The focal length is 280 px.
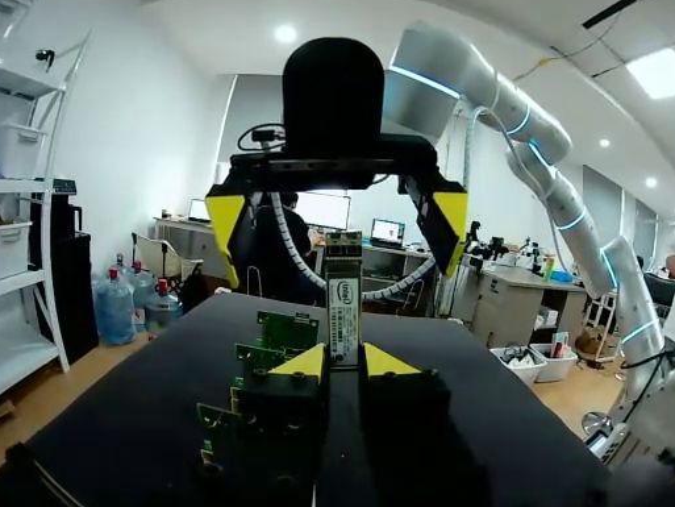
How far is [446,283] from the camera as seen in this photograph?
259.5 centimetres

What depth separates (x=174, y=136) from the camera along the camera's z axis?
234.6cm

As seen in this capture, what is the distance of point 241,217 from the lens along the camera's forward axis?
0.413 feet

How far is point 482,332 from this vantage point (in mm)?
1903

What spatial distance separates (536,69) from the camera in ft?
4.855

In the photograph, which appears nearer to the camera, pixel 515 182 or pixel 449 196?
pixel 449 196

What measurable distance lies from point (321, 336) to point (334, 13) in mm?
2236

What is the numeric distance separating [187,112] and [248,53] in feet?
3.053

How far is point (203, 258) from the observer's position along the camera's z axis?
3.098 metres

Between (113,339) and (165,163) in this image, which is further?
(165,163)

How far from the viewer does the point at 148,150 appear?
1.992m

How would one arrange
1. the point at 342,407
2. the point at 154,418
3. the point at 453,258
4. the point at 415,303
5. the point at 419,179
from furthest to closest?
the point at 415,303, the point at 342,407, the point at 154,418, the point at 419,179, the point at 453,258

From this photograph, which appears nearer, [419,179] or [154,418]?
[419,179]

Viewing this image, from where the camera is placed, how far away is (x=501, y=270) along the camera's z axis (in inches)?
84.82

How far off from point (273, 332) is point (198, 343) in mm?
259

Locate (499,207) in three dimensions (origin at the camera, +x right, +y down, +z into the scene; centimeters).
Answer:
(196.2, -54.3, 291.8)

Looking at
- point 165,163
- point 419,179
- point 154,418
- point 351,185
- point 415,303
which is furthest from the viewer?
point 165,163

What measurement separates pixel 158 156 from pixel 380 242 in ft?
7.975

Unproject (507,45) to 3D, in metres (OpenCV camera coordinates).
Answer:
(1.292, -1.572, 1.357)

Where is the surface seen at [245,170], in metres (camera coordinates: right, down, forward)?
(-0.059, -0.053, 0.165)

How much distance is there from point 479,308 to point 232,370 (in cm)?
209.6

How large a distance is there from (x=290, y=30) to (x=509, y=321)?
2.998 meters

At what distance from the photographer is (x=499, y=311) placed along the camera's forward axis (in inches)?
68.74
